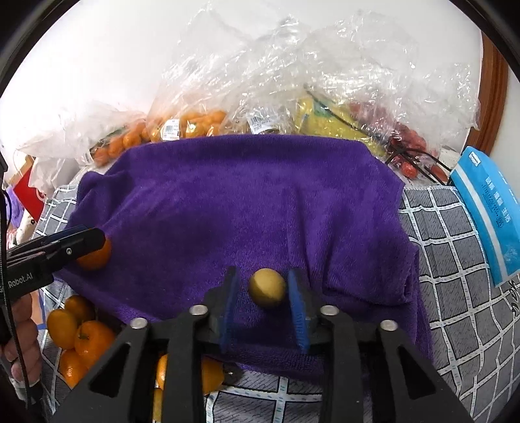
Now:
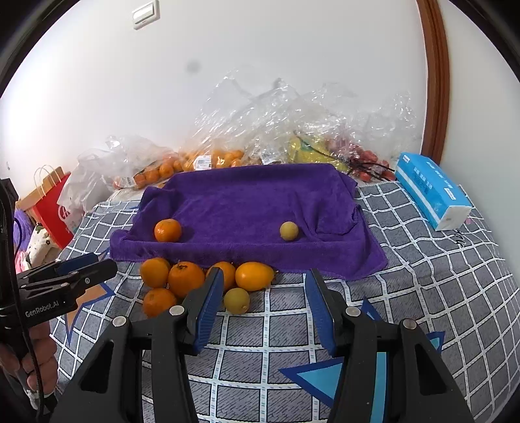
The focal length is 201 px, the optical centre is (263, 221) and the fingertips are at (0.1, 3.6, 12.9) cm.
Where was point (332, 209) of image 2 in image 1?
[360, 235]
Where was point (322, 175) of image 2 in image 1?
[347, 161]
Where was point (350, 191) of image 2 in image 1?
[394, 202]
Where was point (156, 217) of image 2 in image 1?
[90, 218]
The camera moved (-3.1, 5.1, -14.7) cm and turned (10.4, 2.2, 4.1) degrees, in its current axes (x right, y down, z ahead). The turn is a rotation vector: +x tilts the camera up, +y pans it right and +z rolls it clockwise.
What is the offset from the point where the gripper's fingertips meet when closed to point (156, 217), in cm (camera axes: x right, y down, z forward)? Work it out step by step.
Same point in image 1: (90, 218)
Lens distortion: too large to triangulate
Depth ≈ 31.4 cm
Right of the camera ≈ -18.8 cm
Down from the camera ≈ -0.8 cm
Offset = (right, down, depth) − fingertips = (-18.8, -0.8, 31.4) − (0.1, 3.6, 12.9) = (-18.9, -4.4, 18.5) cm
Between the fingers? no
